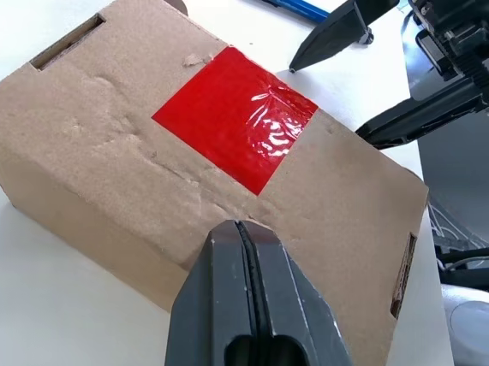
Edge to edge, the red tape spans 1.8 inches.
The range from the camera to the red tape is 5.1 inches.
